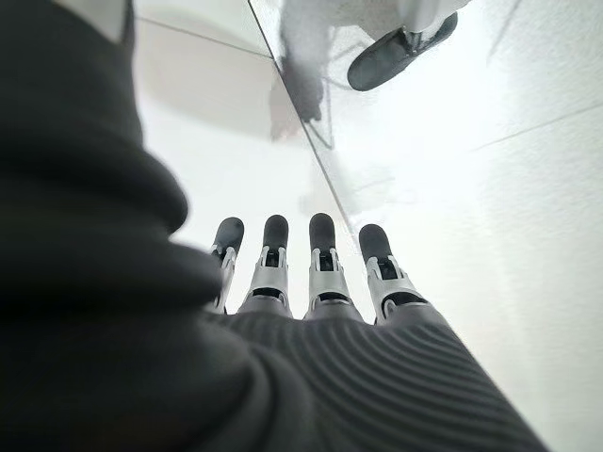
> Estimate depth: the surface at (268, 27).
roughly 522 mm
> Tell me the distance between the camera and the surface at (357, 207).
roughly 605 mm
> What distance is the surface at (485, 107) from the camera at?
roughly 466 mm
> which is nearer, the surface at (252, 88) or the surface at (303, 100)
the surface at (252, 88)
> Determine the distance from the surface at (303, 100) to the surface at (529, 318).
roughly 648 mm
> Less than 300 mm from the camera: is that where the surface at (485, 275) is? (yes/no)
no
